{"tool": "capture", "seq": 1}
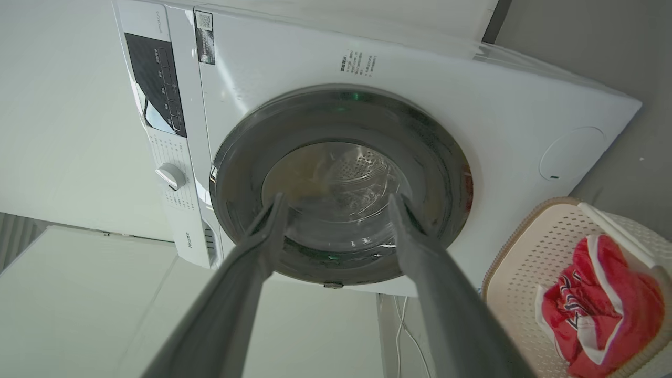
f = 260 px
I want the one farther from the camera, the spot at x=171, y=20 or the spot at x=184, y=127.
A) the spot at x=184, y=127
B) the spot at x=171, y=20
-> A)
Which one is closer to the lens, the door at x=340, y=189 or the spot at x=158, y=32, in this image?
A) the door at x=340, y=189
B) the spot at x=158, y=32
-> B)
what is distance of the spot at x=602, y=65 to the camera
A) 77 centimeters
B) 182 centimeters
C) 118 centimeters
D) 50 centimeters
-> D)
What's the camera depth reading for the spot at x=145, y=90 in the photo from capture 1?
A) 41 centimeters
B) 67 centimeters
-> A)
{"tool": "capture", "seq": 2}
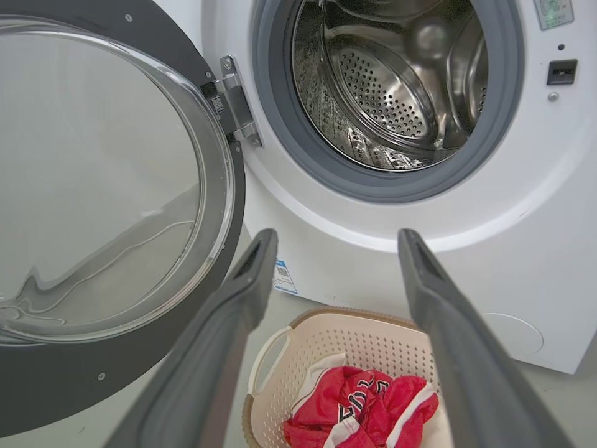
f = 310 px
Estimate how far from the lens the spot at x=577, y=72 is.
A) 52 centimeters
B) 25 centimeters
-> B)
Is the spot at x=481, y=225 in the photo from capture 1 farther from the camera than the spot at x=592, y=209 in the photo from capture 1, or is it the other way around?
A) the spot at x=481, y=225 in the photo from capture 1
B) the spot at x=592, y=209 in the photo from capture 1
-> A)
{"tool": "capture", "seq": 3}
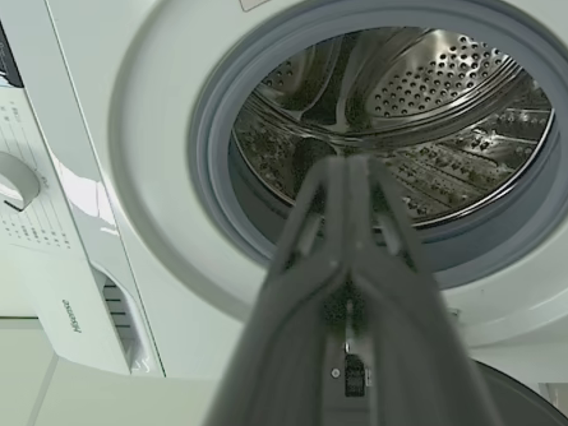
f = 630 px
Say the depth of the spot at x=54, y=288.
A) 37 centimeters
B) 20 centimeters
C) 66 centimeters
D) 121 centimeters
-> C)
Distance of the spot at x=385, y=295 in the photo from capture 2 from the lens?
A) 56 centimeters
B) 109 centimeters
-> A)
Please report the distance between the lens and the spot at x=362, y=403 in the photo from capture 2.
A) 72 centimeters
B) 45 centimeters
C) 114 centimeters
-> B)
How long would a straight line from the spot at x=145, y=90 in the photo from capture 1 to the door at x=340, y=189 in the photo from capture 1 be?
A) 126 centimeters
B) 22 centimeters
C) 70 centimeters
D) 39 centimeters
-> D)
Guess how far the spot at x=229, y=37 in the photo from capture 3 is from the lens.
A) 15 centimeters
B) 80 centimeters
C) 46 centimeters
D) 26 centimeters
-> C)
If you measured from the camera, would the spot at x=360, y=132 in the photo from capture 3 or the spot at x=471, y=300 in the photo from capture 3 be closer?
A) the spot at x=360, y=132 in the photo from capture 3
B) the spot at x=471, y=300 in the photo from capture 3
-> B)
